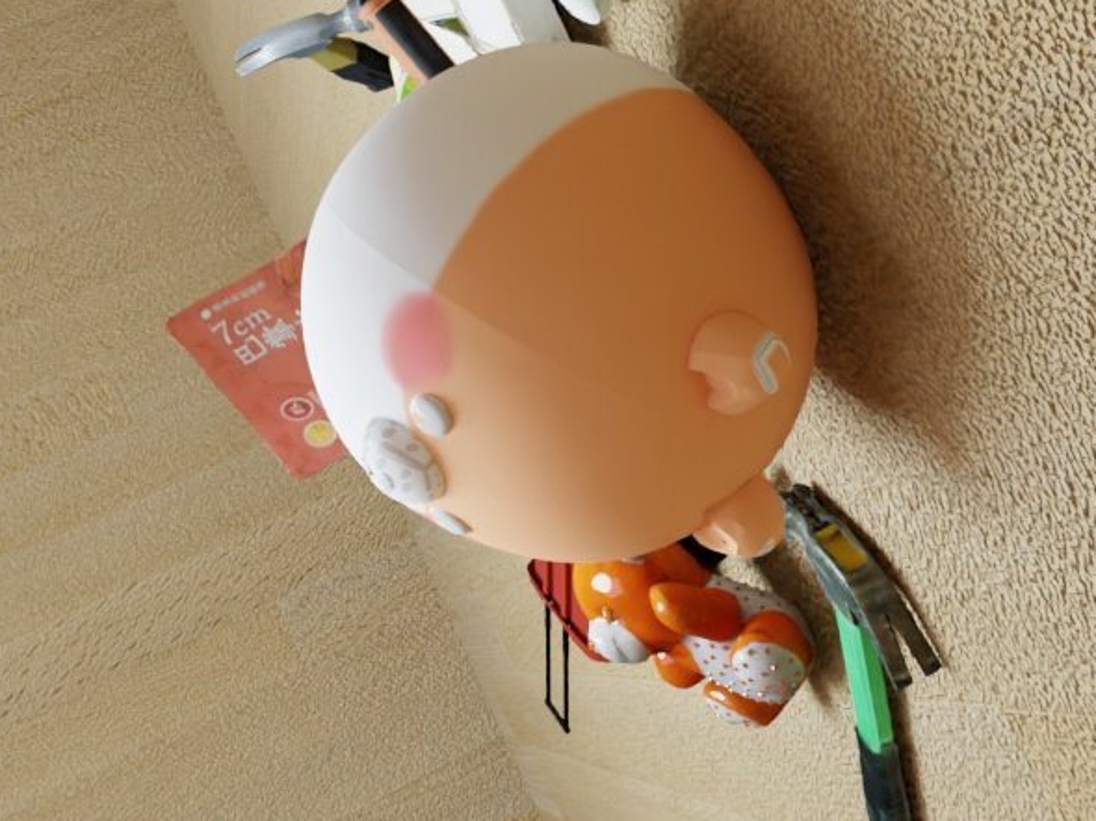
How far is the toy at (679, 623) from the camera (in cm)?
113.1
